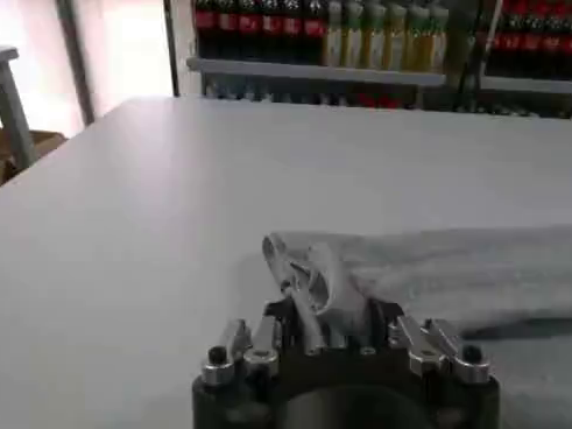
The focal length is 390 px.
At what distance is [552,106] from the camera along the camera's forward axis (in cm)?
152.9

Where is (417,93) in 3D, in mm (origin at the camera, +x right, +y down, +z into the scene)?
(532, -487, 1524)

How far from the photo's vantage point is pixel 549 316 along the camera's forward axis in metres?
0.217

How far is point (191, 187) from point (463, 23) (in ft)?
4.044

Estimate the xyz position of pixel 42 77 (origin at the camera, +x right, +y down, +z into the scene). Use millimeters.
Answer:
(-1199, -676, 1971)

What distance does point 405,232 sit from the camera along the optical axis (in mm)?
315

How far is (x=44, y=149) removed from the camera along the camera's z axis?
71.47 inches

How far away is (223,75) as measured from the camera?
1.569m

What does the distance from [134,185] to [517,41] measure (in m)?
1.431

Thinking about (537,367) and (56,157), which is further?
(56,157)

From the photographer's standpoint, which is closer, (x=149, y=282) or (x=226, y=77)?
(x=149, y=282)

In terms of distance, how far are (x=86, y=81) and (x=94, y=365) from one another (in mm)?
2075

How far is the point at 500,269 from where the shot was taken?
0.257 m

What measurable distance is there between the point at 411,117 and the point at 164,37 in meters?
1.618

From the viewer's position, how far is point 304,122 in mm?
554

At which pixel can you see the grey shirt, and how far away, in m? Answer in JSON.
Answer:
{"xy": [518, 273], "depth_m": 0.253}

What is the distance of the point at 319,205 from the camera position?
13.78 inches

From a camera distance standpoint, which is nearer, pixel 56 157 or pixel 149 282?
pixel 149 282
